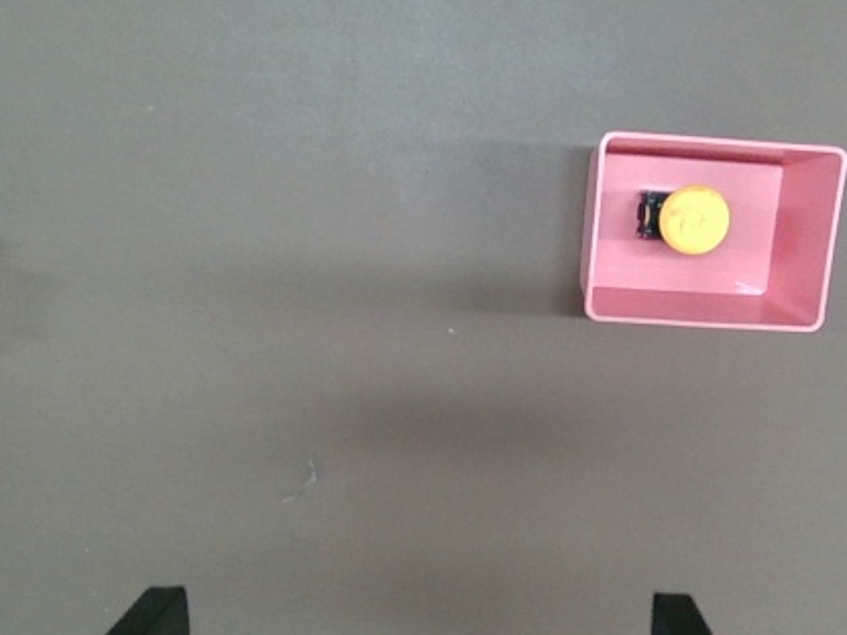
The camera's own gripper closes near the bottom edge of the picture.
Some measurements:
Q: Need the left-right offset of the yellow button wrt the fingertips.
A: Right: 13.2 cm
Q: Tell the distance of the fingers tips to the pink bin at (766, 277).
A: 43.5 cm
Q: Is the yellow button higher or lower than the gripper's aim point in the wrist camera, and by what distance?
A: Up: 9.1 cm
